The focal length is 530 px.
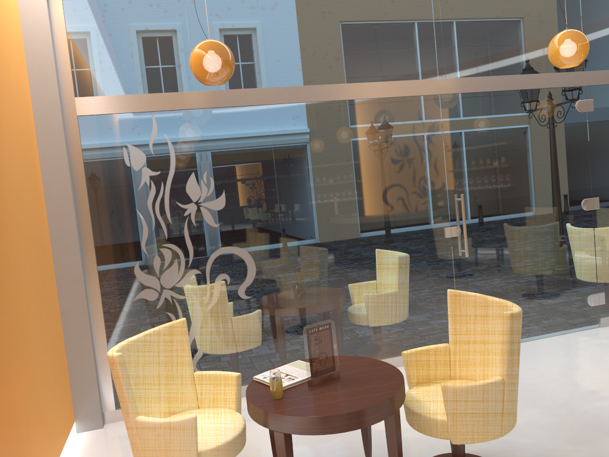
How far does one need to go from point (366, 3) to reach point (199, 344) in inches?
131

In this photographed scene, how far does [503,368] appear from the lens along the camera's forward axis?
8.97ft

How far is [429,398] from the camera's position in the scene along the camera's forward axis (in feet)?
10.1

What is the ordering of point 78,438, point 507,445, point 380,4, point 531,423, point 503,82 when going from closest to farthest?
point 507,445 → point 531,423 → point 78,438 → point 380,4 → point 503,82

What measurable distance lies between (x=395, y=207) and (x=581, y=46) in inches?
76.8

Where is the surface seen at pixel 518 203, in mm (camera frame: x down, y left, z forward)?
(-244, -2110, 5204)

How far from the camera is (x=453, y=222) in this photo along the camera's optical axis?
504cm

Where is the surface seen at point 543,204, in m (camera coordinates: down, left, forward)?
(-0.24, -2.39, 5.28)

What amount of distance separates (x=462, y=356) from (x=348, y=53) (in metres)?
2.80

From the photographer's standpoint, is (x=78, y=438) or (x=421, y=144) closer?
(x=78, y=438)

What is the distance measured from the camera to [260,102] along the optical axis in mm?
4513

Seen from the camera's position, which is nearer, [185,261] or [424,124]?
[185,261]

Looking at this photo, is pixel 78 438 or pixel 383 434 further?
pixel 78 438

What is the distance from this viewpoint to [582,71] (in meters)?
5.32

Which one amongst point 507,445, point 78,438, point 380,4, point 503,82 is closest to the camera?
point 507,445

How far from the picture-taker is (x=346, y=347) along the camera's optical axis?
190 inches

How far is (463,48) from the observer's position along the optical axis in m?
4.98

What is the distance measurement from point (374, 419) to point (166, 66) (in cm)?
322

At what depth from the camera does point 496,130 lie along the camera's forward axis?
5.11 metres

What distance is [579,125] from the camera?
5341 millimetres

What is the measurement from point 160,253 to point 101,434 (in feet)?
4.84

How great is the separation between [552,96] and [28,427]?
5.22 m

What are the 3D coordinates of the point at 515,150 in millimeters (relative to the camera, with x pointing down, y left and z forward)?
(-761, -2072, 5169)
